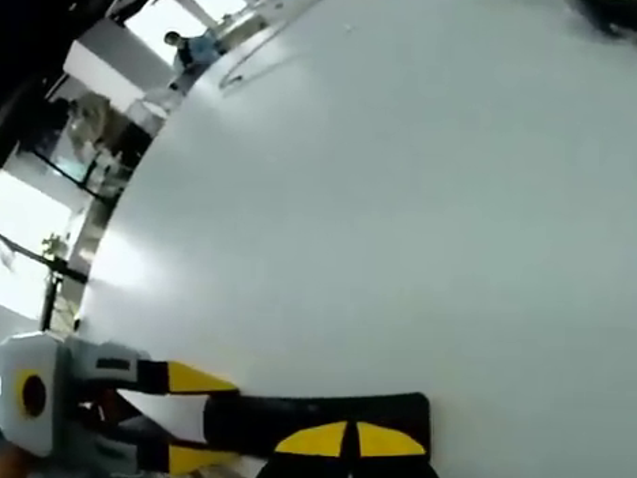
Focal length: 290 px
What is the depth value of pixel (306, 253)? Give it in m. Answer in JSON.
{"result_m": 0.199}
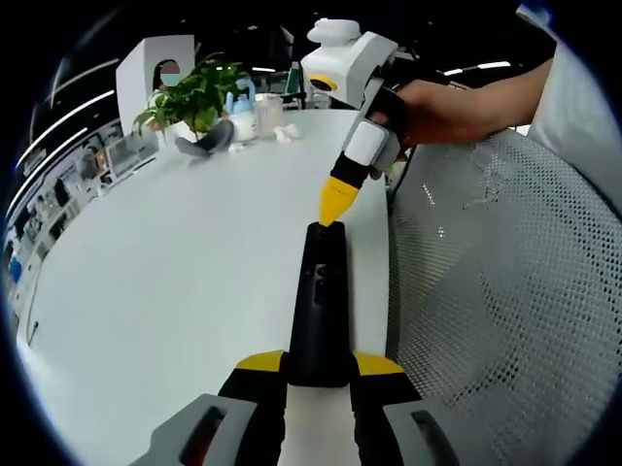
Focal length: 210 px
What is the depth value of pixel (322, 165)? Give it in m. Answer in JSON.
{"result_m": 0.351}
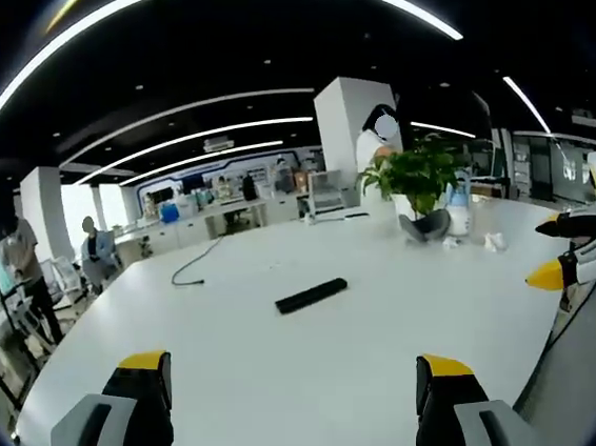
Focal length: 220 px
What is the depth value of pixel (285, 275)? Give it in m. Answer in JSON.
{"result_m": 0.541}
